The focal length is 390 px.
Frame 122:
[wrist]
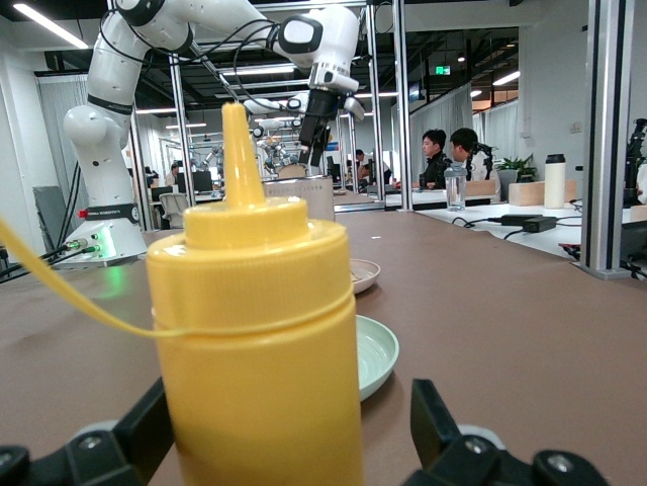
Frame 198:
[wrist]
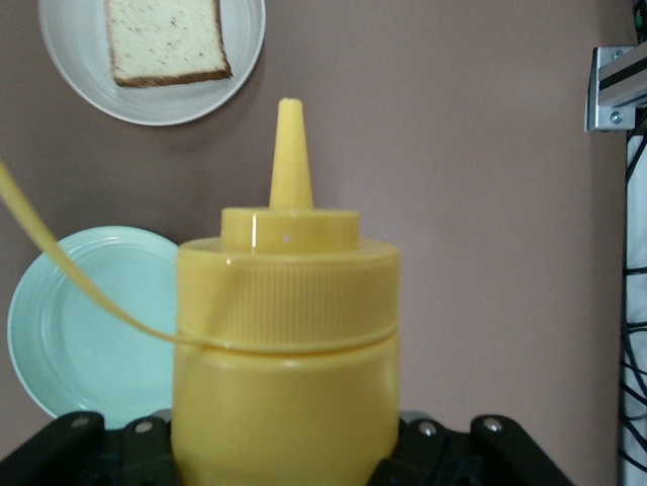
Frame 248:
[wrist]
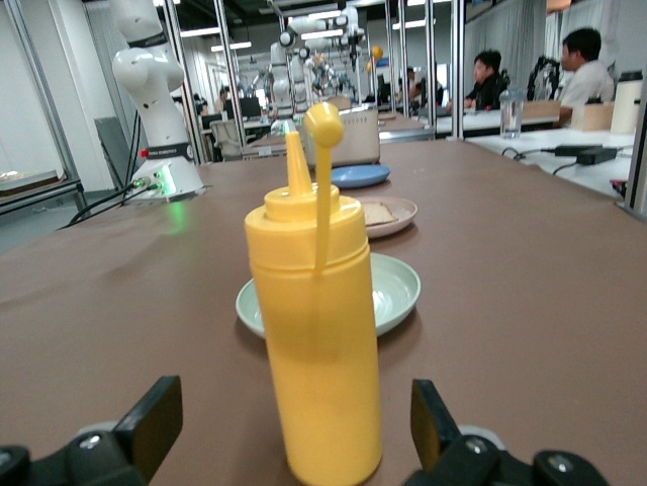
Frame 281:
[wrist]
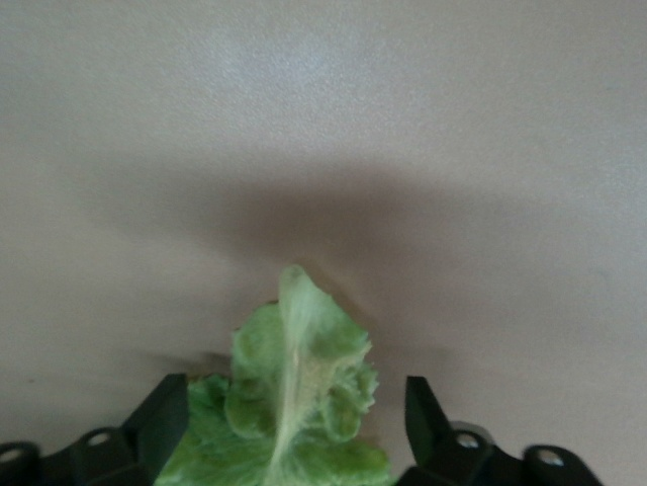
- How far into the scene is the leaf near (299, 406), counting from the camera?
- 15.0 cm
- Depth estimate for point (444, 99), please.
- 14.4 cm
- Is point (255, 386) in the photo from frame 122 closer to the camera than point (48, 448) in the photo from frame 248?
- yep
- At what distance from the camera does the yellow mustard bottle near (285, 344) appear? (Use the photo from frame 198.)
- 7.6 cm
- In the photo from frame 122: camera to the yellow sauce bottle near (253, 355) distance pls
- 9.7 cm
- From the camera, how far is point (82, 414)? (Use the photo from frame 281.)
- 17.4 cm
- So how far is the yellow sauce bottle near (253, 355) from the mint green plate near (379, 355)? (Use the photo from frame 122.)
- 28.5 cm
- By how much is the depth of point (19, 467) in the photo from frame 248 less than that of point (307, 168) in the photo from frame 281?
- 5.2 cm
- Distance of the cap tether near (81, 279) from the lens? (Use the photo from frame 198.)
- 36.9 cm
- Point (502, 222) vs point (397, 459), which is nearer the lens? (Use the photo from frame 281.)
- point (502, 222)
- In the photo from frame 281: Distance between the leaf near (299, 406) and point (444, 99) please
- 12.8 cm
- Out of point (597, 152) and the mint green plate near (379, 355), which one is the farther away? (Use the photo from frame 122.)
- point (597, 152)
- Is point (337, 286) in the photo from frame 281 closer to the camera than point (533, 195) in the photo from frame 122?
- yep
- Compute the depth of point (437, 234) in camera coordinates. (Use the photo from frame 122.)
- 106.0 cm
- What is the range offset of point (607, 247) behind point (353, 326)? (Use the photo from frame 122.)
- 47.8 cm
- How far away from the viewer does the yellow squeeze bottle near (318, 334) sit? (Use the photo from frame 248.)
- 18.8 cm
